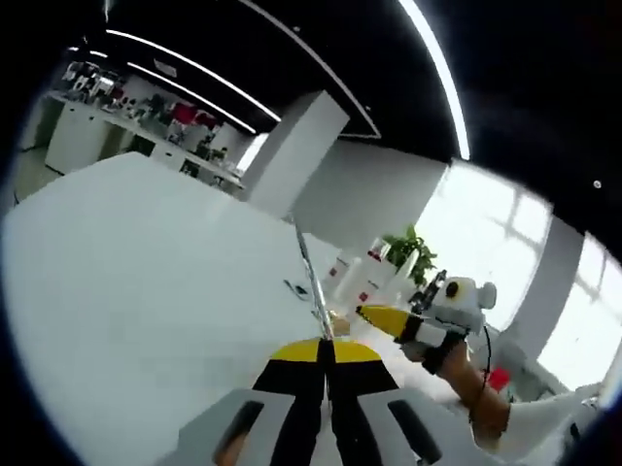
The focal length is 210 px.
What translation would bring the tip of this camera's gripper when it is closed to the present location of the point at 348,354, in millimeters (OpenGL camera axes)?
(15, 0, 40)

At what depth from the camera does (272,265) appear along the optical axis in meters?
0.44

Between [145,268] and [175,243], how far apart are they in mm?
101

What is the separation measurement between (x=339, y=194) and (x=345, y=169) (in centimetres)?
51.1

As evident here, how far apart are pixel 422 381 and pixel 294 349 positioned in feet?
1.09

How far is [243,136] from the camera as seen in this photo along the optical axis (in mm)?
4439

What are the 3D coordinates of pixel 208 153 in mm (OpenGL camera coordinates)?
(-2235, 1821, -3393)

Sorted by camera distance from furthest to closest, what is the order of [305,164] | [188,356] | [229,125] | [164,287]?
[229,125], [305,164], [164,287], [188,356]

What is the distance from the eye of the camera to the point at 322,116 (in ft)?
8.69

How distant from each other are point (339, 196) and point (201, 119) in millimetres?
3791

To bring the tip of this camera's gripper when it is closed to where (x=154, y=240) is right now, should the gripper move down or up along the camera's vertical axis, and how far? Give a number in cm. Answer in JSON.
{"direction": "up", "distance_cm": 5.7}

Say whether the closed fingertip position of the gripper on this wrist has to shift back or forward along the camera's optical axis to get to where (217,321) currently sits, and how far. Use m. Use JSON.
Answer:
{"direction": "forward", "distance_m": 0.059}

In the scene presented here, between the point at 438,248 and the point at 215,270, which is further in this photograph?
the point at 438,248

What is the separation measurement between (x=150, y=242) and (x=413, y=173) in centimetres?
302.8

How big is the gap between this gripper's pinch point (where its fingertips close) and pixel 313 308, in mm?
240

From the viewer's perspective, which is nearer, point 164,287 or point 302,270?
point 164,287

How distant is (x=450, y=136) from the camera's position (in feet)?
6.57

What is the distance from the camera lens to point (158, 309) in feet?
0.46

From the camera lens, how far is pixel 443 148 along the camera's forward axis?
7.513 ft

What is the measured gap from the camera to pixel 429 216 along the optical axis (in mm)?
2325

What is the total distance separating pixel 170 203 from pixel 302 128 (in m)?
2.72

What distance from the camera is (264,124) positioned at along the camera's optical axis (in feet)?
14.24

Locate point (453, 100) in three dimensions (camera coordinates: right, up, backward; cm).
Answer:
(124.5, 135.2, -126.2)

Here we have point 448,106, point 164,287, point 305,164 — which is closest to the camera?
point 164,287

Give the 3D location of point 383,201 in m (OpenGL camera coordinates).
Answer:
(0.899, 0.619, -2.798)

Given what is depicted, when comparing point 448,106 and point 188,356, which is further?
point 448,106

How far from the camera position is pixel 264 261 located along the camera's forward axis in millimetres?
435
